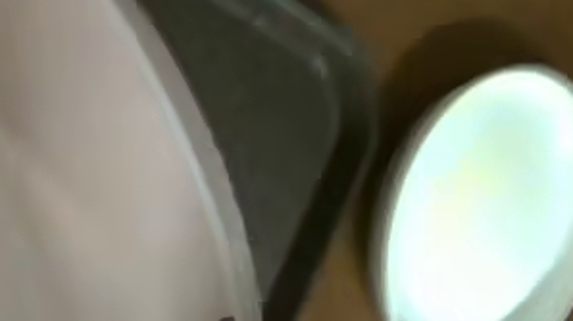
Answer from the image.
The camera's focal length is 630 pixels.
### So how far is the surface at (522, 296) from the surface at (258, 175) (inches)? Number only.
8.7

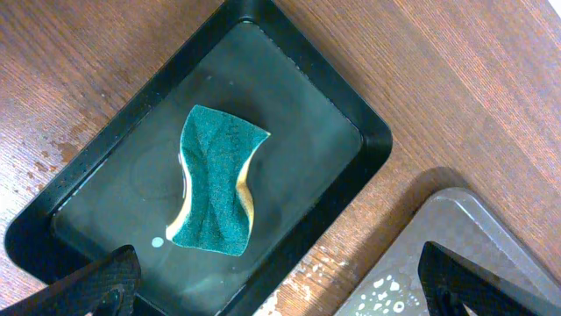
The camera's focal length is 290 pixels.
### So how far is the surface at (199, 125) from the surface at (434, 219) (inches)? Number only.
10.7

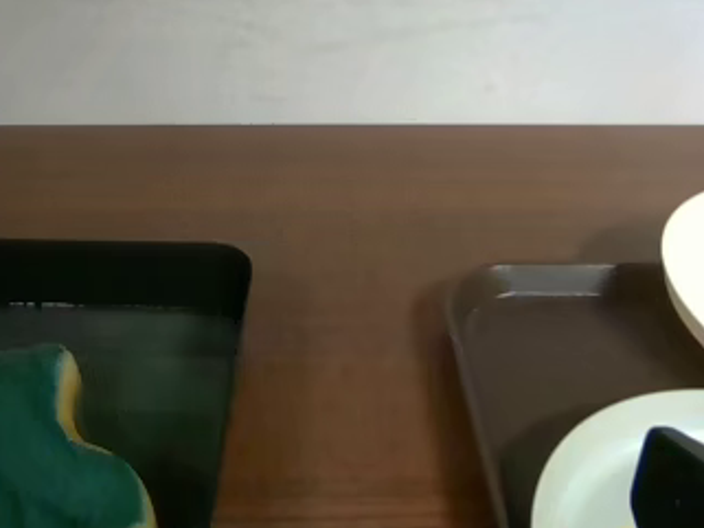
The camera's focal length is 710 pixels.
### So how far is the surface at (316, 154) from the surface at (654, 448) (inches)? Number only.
19.3

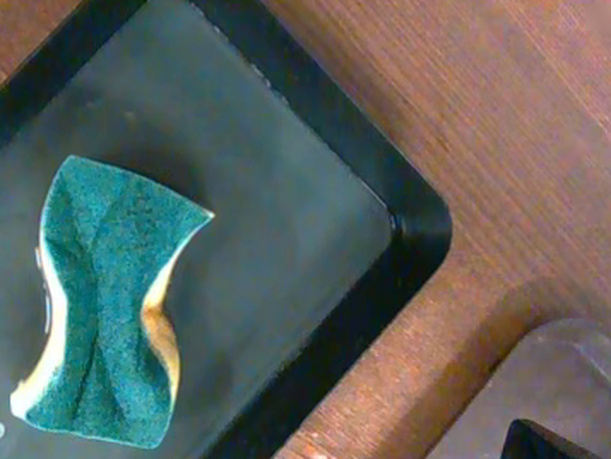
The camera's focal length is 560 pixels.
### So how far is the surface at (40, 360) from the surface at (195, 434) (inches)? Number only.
3.3

